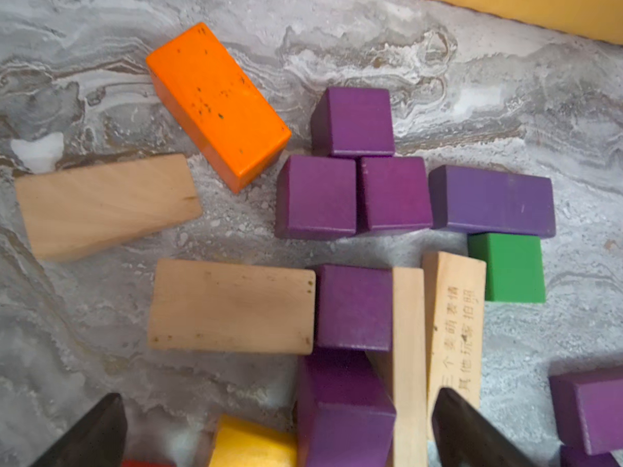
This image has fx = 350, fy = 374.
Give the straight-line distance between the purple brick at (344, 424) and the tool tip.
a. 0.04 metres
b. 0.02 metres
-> a
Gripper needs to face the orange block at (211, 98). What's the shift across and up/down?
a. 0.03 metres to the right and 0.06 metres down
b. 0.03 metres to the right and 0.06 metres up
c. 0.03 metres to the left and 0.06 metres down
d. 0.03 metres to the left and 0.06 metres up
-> d
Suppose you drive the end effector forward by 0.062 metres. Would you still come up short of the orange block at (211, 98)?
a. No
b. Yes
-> b
